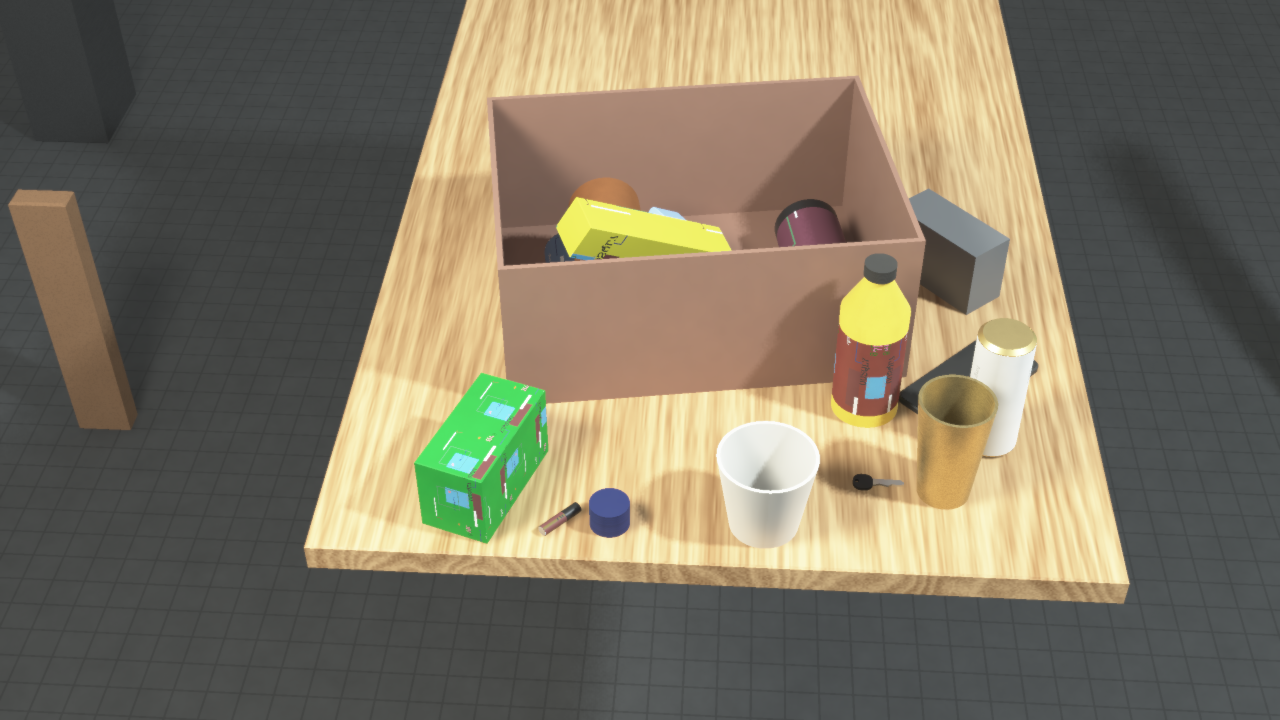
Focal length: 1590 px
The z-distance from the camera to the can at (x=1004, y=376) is 1.44 meters.
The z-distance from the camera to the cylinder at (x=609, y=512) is 1.42 meters.
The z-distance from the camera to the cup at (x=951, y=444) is 1.40 meters.
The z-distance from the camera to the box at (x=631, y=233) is 1.51 meters.
